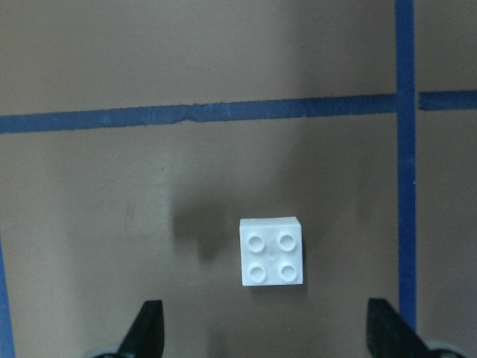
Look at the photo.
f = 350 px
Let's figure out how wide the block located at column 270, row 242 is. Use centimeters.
Approx. 3.2 cm

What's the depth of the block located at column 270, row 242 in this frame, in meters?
Approx. 0.180 m

